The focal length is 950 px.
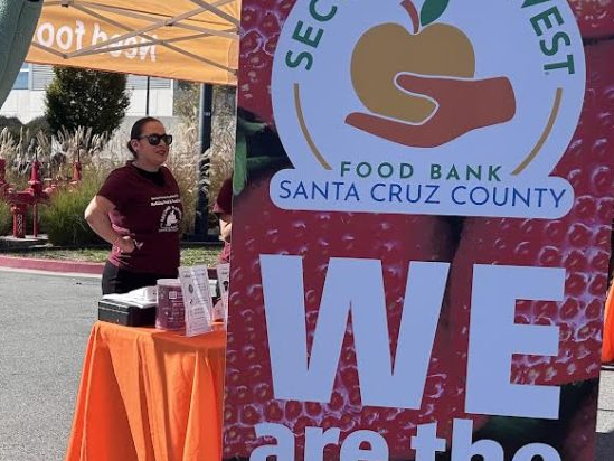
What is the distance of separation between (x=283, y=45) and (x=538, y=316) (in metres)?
0.79

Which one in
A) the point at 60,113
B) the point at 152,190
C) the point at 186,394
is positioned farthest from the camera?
the point at 60,113

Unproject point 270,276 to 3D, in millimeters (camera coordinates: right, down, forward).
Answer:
(-83, 103, 2105)

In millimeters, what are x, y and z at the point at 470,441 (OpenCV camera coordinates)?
(348, 457, 2100)

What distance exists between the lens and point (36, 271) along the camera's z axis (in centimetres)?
1150

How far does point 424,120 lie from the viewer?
2.07 m

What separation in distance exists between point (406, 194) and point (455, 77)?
26cm

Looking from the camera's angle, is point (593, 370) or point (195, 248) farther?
point (195, 248)

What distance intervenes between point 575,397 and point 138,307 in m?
2.23

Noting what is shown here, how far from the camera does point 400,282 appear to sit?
2.09 meters

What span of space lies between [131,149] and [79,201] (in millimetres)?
9149

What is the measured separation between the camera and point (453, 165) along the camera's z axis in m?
2.07

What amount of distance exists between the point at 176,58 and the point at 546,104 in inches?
198

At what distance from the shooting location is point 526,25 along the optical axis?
206cm

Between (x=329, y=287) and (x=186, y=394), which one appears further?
(x=186, y=394)

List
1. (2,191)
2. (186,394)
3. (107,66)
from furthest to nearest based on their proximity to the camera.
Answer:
1. (2,191)
2. (107,66)
3. (186,394)

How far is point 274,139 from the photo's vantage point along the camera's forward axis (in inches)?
82.4

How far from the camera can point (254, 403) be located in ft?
6.95

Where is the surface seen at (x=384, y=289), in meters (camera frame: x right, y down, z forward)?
(0.16, 0.13, 2.09)

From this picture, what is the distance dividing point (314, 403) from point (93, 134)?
16426mm

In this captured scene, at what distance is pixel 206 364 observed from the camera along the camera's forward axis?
3605 millimetres

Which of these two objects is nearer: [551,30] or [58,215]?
[551,30]

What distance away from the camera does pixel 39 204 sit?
13.4 m
